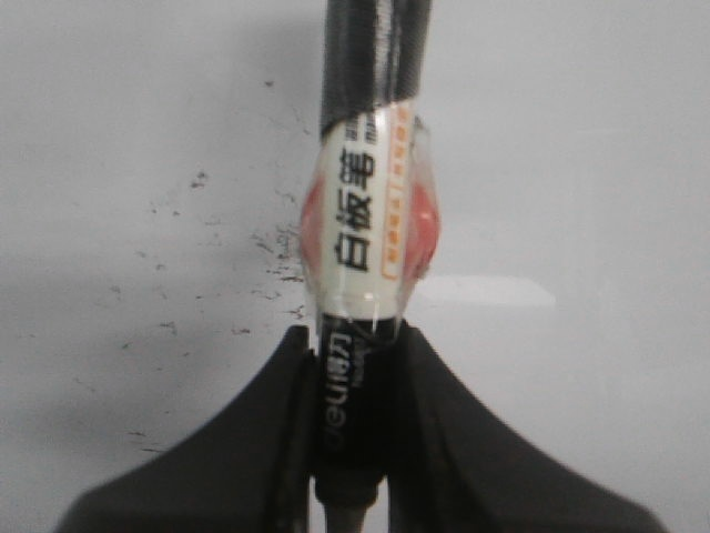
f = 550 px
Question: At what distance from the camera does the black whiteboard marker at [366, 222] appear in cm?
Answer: 9.2 cm

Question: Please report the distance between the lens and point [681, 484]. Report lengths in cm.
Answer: 27.2 cm

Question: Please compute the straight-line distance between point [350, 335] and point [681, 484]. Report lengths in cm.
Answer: 26.0 cm

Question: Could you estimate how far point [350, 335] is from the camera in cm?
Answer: 9.6 cm

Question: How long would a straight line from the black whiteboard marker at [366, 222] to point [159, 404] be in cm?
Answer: 18.4 cm

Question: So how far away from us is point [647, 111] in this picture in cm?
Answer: 17.2 cm

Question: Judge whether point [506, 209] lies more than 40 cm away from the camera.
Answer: No

